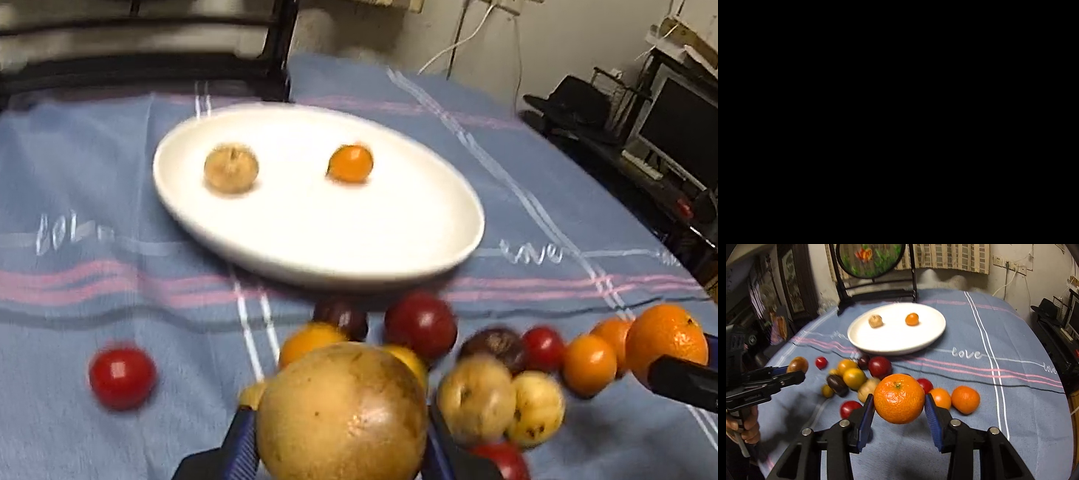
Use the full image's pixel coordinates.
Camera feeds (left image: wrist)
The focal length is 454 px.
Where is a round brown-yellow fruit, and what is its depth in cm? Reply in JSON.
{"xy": [341, 431], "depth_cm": 10.4}
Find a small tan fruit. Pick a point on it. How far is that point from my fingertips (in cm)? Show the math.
Where the fingertips would meet: pixel (334, 417), depth ≈ 13.1 cm
Small tan fruit: pixel (231, 168), depth ≈ 31.6 cm
Forward = object depth − fingertip depth = 31.6 − 13.1 = 18.5 cm
Right of the fingertips ≈ -7.6 cm
Down from the fingertips ≈ -13.0 cm
Distance = √(forward² + right² + down²) = √(18.5² + (-7.6)² + (-13.0)²) = 23.9 cm
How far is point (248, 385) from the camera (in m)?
0.206
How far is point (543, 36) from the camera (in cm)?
119.8
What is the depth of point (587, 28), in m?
1.192
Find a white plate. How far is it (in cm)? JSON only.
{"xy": [395, 243], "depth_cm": 33.4}
